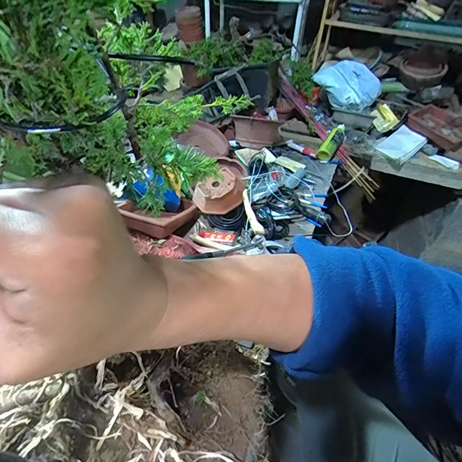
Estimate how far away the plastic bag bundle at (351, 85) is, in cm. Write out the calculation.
Endpoints: (330, 65), (363, 109)
True size ≈ 16.2 cm
Size in the image = √((363 - 330)² + (109 - 65)²) = 55 px
Focal length ≈ 320 px
Distance = focal length · true size / size in the image = 320 · 16.2 / 55 = 94.3 cm
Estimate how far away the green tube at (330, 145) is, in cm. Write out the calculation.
Endpoints: (344, 124), (320, 160)
True size ≈ 11.6 cm
Size in the image = √((344 - 320)² + (160 - 124)²) = 43 px
Distance = focal length · true size / size in the image = 320 · 11.6 / 43 = 86.3 cm
